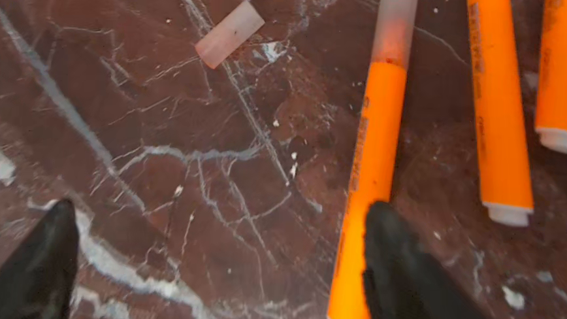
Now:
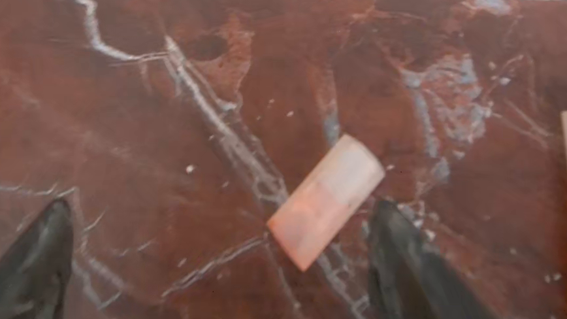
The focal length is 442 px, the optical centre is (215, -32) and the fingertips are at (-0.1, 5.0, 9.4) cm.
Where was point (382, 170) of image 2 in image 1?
[263, 20]
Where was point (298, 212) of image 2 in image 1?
[211, 40]
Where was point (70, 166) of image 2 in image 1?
[111, 19]
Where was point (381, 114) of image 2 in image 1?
out of view
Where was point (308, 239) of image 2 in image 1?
[214, 53]
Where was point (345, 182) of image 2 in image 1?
[240, 25]
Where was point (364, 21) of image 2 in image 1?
out of view
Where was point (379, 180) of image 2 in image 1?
[261, 25]
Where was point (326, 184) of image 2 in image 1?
[229, 25]
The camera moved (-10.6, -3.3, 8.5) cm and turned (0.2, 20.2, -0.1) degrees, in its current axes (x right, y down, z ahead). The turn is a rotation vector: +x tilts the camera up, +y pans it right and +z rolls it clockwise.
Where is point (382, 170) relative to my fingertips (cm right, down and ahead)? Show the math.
Match in image 1: (263, 20)
Lens distortion: small
With the camera's turn undone = (263, 20) rotated by (-0.2, -20.2, 0.1) degrees = (105, 23)
Parallax in x = 105 - 382 = -277 px
Pixels from centre = 105 - 215 = -110 px
Depth = (focal length * move right - pixels from centre * move ahead) / parallax = (442 * (-10.6) - (-110) * 8.5) / (-277) = (-4685.2 - (-935)) / (-277) = -3750.2 / (-277) = 13.5 cm
Right of the camera: about 5.2 cm
Down from the camera: about 5.8 cm
From the fingertips = (right, down, depth) - fingertips = (5.2, 5.8, 13.5) - (-0.1, 5.0, 9.4) = (5.3, 0.8, 4.1) cm
Is that point where the fingertips would close? no
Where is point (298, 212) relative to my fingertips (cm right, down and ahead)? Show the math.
Match in image 1: (211, 40)
Lens distortion: small
With the camera's turn undone = (211, 40) rotated by (-0.2, -20.2, 0.1) degrees = (48, 46)
Parallax in x = 48 - 298 = -250 px
Pixels from centre = 48 - 215 = -167 px
Depth = (focal length * move right - pixels from centre * move ahead) / parallax = (442 * (-10.6) - (-167) * 8.5) / (-250) = (-4685.2 - (-1419.5)) / (-250) = -3265.7 / (-250) = 13.1 cm
Right of the camera: about 2.5 cm
Down from the camera: about 6.8 cm
From the fingertips = (right, down, depth) - fingertips = (2.5, 6.8, 13.1) - (-0.1, 5.0, 9.4) = (2.6, 1.8, 3.7) cm
Is that point where the fingertips would close? no
